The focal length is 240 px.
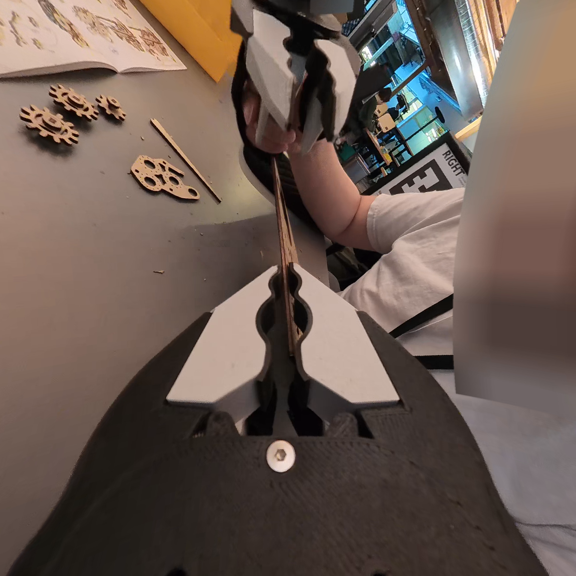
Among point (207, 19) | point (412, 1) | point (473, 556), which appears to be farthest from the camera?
point (412, 1)

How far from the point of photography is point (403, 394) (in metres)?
0.07

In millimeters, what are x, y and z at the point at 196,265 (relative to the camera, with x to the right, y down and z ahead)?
(-84, -21, 222)

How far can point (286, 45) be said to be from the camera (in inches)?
6.17

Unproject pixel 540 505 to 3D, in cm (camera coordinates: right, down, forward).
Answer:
(19.4, 16.8, 18.6)

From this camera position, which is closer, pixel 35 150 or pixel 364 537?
pixel 364 537

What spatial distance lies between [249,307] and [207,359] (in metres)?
0.03

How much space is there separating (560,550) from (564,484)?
0.05 metres

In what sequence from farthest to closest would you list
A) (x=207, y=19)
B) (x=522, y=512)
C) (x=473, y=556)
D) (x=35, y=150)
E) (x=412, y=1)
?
(x=412, y=1), (x=207, y=19), (x=522, y=512), (x=35, y=150), (x=473, y=556)

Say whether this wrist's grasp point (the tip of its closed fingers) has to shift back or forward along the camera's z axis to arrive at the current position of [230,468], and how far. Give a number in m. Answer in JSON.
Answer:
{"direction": "back", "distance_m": 0.104}

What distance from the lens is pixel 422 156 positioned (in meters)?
0.78

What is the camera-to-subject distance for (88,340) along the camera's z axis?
0.14 m

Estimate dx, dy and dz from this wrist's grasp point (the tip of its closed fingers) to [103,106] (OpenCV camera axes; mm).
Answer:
(-162, -145, 60)

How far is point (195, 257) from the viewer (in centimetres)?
22.5

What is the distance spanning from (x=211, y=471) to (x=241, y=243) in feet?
0.84

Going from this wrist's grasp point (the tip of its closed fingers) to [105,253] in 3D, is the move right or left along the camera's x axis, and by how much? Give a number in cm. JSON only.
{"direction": "left", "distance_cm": 12.6}

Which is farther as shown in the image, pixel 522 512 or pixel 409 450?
pixel 522 512

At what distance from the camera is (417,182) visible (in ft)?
2.59

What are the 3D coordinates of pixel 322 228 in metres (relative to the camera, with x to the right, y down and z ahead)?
(0.067, -0.115, 0.464)

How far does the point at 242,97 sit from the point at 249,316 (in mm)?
192

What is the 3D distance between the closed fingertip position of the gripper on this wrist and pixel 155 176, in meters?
0.17

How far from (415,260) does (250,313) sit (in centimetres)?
31.6

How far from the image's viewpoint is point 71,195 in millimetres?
167

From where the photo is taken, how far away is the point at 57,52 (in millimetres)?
194

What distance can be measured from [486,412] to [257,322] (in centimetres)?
25.4

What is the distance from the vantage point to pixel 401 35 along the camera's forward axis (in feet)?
15.93

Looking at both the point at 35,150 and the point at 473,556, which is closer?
the point at 473,556
